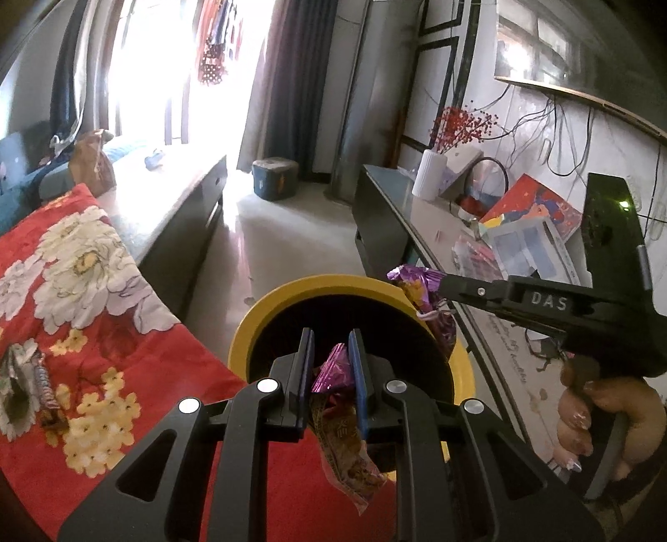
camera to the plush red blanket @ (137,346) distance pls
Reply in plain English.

By my estimate, the plush red blanket @ (137,346) is 5.9 in from the camera.

